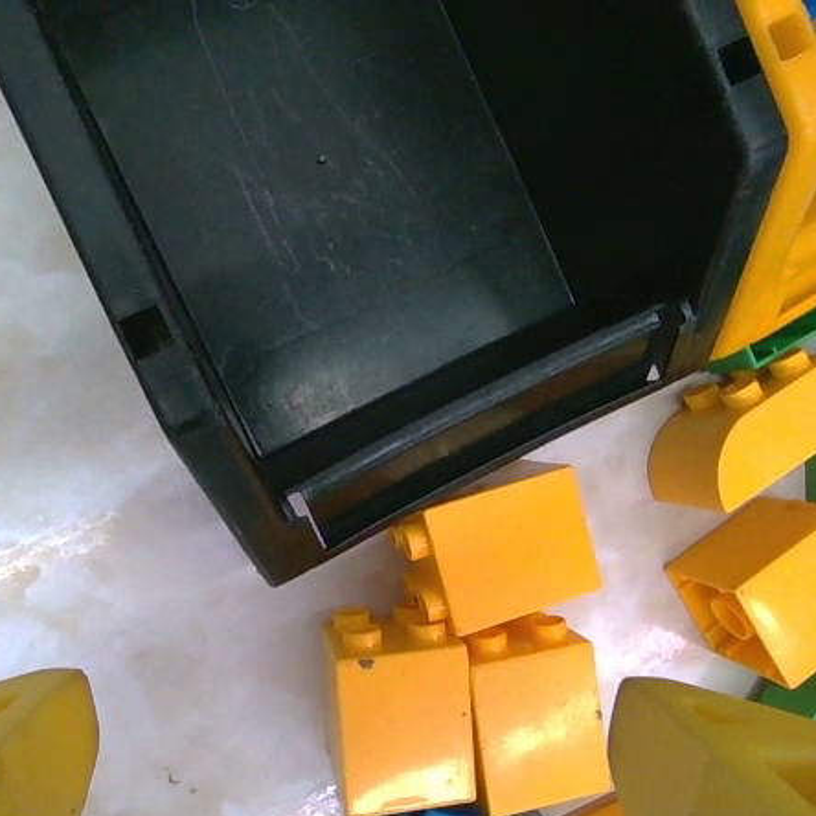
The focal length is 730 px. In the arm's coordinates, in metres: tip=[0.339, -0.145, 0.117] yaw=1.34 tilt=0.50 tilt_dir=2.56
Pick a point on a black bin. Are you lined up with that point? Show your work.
Black bin: pixel (480, 427)
Going straight down, the gripper lands at: (283, 578)
Offset right in the image ~ 0.040 m
Offset up in the image ~ 0.039 m
Image right, in the arm's axes = (cos(yaw), sin(yaw)) = (cos(1.34), sin(1.34)) = (0.229, 0.973)
Image up, in the arm's axes = (-sin(yaw), cos(yaw)) = (-0.973, 0.229)
Move = offset right * image right + offset up * image up = 0.040 * (0.229, 0.973) + 0.039 * (-0.973, 0.229) = (-0.029, 0.048) m
New position = tip + move = (0.339, -0.145) + (-0.029, 0.048) = (0.310, -0.097) m
Distance to move = sqrt((-0.029)**2 + 0.048**2) = 0.056 m
Lined up (within 0.02 m)? 0.056 >= 0.02, so no
